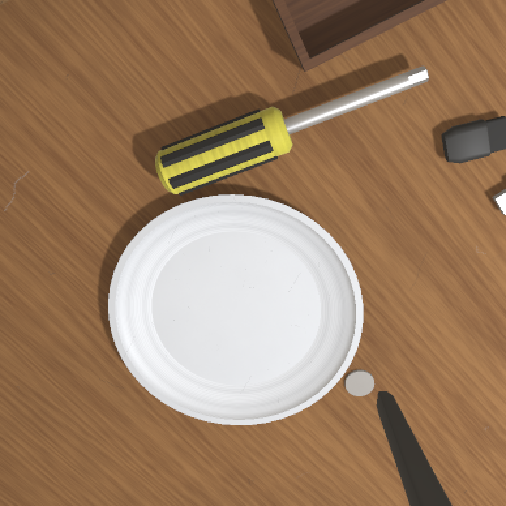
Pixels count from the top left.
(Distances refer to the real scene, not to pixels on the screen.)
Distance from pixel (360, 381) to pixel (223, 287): 4 inches
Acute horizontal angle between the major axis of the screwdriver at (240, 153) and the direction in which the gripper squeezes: 22°
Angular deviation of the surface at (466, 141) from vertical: 90°
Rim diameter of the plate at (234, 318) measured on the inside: 6 inches
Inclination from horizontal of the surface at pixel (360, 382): 0°
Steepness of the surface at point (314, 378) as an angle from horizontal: 23°
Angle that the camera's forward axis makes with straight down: 20°
